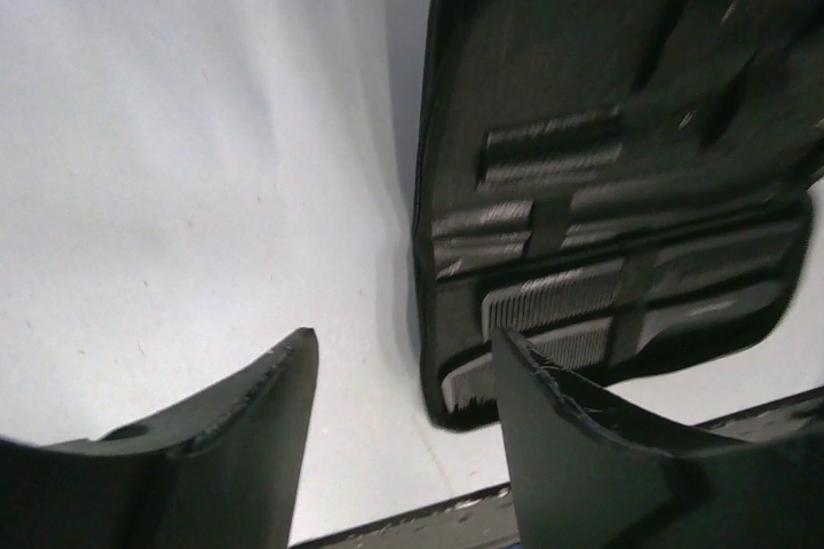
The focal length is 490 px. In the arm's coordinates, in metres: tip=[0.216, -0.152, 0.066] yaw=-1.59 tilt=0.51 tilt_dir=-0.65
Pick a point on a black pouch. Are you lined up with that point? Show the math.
Black pouch: pixel (626, 153)
Where the gripper would land: (359, 260)
Error right in the image ≈ 0.112 m
Error up in the image ≈ 0.038 m
Image right, in the arm's axes = (cos(yaw), sin(yaw)) = (cos(-1.59), sin(-1.59)) = (-0.019, -1.000)
Image up, in the arm's axes = (-sin(yaw), cos(yaw)) = (1.000, -0.019)
Move = error right × image right + error up × image up = 0.112 × (-0.019, -1.000) + 0.038 × (1.000, -0.019) = (0.036, -0.113) m
New position = tip + move = (0.216, -0.152) + (0.036, -0.113) = (0.252, -0.265) m
Length of the move = √(0.036² + (-0.113)²) = 0.119 m
Lined up (within 0.02 m)? 0.119 ≥ 0.02, so no
